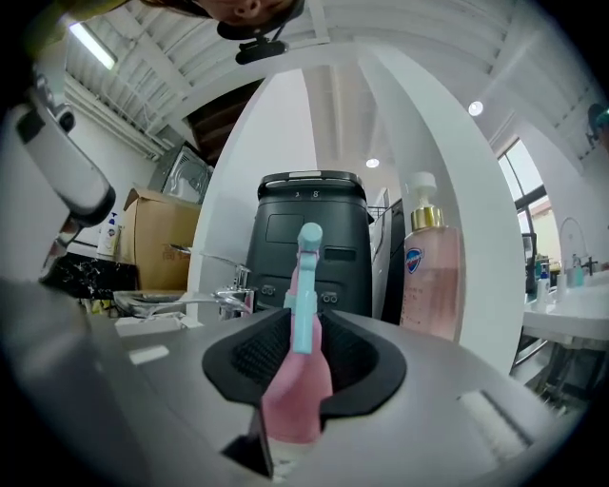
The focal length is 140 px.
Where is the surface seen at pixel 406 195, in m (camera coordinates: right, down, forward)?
(0.306, -0.138, 0.375)

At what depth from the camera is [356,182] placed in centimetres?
53.3

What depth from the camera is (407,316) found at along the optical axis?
129 mm

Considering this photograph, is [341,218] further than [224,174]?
No

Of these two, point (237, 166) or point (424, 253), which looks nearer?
point (424, 253)

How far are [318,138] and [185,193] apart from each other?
513.9 centimetres

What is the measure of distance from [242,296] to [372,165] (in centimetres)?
643.8

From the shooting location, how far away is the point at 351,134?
4291 mm

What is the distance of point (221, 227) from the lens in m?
0.624

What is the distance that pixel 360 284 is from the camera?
1.599ft

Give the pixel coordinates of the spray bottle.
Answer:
[295, 380]

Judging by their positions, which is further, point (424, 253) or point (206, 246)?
point (206, 246)

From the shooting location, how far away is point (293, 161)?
1548 mm

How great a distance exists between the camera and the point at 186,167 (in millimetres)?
1070

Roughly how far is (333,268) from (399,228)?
42.7 cm

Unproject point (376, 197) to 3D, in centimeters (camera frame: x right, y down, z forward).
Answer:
(327.3, -202.8, 619.2)

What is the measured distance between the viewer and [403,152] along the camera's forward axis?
358mm

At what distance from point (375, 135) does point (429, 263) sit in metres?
5.936
